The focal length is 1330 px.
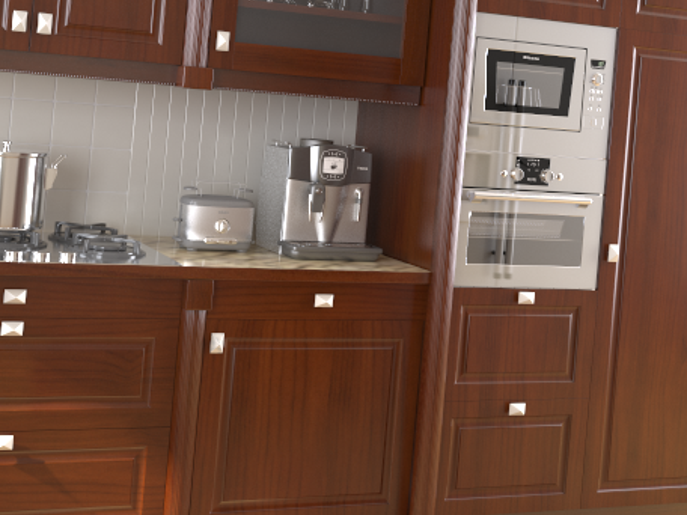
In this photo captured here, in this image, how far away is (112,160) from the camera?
3861 mm

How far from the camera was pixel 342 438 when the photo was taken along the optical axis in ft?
11.9

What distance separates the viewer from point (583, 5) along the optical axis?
3745 mm

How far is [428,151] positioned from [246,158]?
0.63 metres

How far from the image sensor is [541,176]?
12.4ft

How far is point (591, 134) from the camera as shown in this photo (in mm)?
3818

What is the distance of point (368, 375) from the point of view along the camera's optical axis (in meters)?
3.63

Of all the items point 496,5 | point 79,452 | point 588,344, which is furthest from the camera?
point 588,344

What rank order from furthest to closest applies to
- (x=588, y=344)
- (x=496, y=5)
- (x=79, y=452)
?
(x=588, y=344)
(x=496, y=5)
(x=79, y=452)

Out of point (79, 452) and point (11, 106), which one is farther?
point (11, 106)

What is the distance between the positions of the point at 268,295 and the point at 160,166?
66 cm

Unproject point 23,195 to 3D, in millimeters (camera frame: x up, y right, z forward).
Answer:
(160, -808, 3395)

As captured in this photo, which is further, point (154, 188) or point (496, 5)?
point (154, 188)

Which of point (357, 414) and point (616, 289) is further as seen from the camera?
point (616, 289)

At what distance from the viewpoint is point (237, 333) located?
3468 mm

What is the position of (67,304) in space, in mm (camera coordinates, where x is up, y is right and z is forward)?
(-111, -668, 3285)

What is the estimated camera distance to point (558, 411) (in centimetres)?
389

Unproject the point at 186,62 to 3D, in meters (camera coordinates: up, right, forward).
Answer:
(0.50, -0.41, 3.42)

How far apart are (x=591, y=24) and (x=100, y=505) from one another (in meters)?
1.86

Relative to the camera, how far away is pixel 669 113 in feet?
12.8

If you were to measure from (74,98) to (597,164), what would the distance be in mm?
1514

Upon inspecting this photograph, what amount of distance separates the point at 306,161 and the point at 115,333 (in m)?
0.74

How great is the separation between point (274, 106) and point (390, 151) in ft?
1.30
